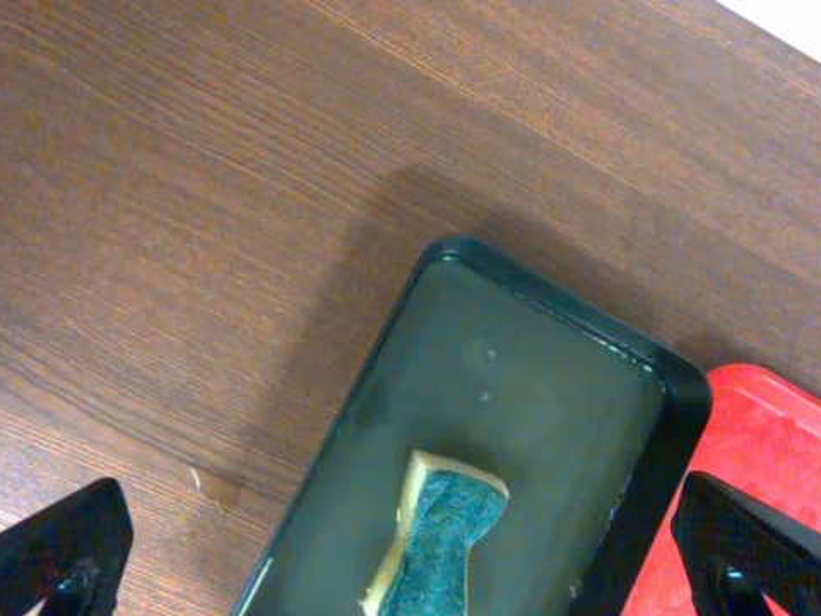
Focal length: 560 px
Question: How far from the tips of my gripper is the red tray near x=784, y=445 (centimetres)? Round it. Digits only.
Answer: 37

Question: I need to line up with the dark green tray near x=513, y=384. How far sideways (centimetres)? Round it.
Answer: right: 6

Question: How far ahead, along the approach direction, is the dark green tray near x=513, y=384 from the gripper fingers (centimetres)? Round it. Digits only.
Answer: 21

